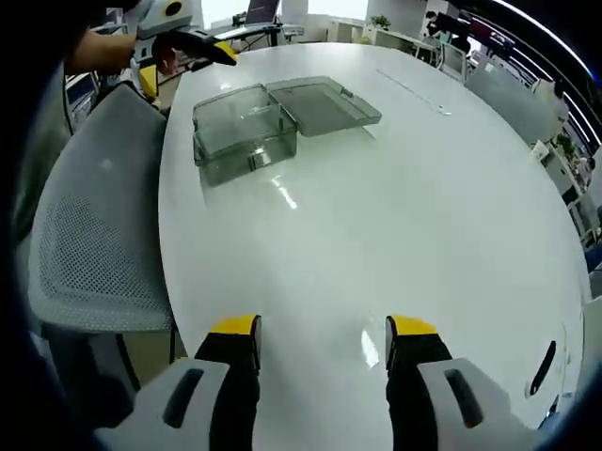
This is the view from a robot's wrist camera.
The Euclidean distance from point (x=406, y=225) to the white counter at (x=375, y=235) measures 4 cm.
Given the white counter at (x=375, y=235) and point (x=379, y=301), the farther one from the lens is the white counter at (x=375, y=235).
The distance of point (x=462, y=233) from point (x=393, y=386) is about 21 cm.
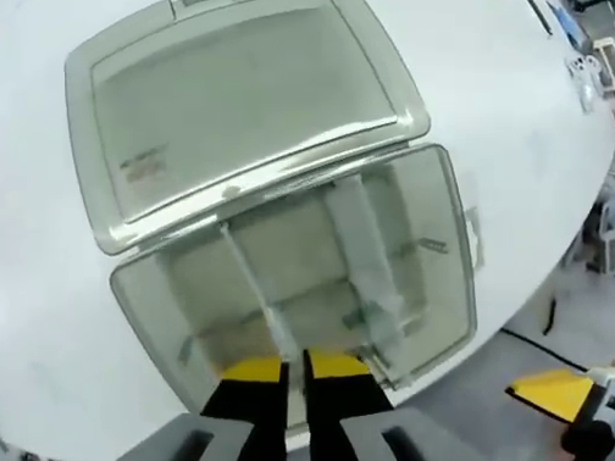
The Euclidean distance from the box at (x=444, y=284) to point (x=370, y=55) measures 14 cm.
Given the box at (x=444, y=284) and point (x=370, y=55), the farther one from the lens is the box at (x=444, y=284).
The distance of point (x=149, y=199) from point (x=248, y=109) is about 7 cm.
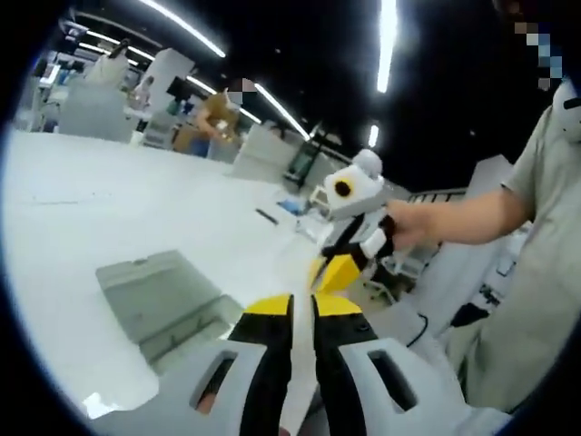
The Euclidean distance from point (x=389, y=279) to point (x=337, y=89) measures 365 cm.
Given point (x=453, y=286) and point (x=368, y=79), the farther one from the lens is point (x=368, y=79).
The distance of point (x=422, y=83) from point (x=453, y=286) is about 274 cm.
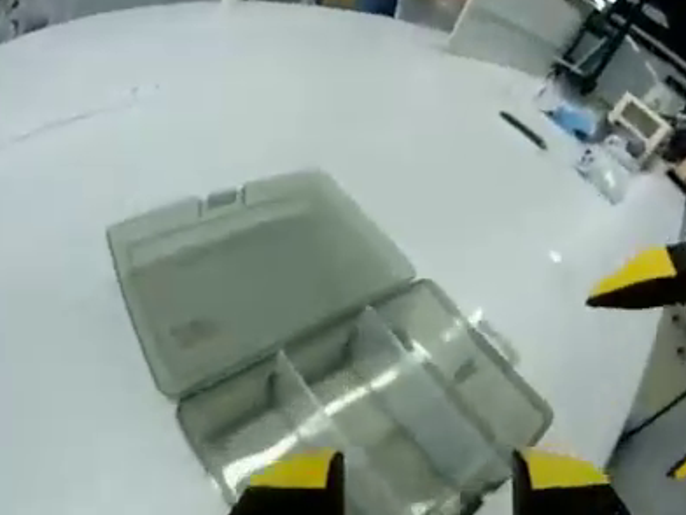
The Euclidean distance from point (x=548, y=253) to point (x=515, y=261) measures 6 cm.
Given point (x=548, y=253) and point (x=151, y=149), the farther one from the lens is point (x=548, y=253).
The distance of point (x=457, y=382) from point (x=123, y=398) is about 20 cm.
